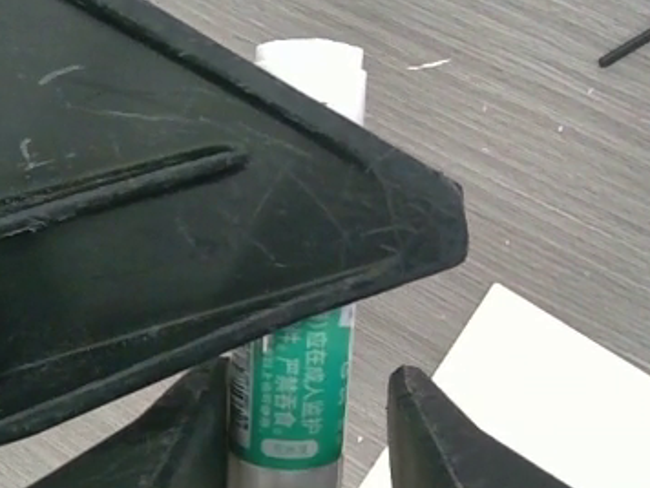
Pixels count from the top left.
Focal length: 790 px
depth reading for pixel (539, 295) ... 41.5 centimetres
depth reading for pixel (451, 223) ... 11.2 centimetres
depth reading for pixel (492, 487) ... 8.5 centimetres
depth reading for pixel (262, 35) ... 48.4 centimetres
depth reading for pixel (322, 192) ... 10.6 centimetres
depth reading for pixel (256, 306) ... 10.6 centimetres
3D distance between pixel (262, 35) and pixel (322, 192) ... 39.8 centimetres
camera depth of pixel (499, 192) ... 43.3 centimetres
